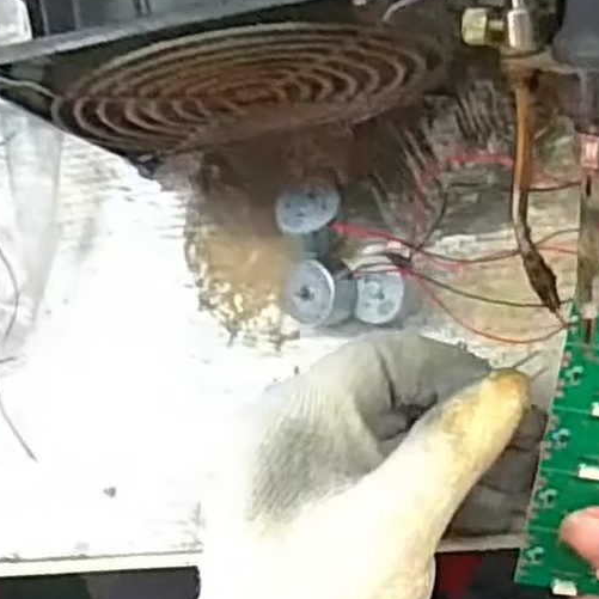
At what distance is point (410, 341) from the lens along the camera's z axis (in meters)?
0.27

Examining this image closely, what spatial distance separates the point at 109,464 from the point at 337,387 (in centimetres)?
12.2

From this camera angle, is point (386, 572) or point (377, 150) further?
point (377, 150)

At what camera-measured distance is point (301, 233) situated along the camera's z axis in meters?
0.32

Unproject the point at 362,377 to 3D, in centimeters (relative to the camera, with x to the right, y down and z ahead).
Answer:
(1.9, 2.3, 26.5)

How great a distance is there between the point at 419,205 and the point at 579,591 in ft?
0.48

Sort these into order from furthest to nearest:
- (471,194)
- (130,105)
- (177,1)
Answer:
(471,194) > (130,105) > (177,1)

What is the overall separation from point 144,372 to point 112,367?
1.2 centimetres

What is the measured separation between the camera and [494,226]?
324 millimetres

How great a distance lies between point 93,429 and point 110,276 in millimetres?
58

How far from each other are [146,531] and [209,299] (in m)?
0.09

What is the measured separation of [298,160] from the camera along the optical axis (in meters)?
0.34

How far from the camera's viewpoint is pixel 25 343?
351 mm

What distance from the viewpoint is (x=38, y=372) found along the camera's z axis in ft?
1.15

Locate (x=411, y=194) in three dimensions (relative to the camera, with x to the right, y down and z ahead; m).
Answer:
(0.041, -0.038, 0.332)

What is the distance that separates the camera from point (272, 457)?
0.25m

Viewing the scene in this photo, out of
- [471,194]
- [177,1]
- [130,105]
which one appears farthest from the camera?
[471,194]

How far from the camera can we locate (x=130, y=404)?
13.58 inches

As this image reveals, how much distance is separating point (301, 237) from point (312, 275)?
1.4 centimetres

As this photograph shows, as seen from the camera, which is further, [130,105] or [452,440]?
[130,105]

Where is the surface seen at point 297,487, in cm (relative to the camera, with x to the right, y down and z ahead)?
(-0.1, 5.1, 24.3)

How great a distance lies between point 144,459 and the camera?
1.124ft
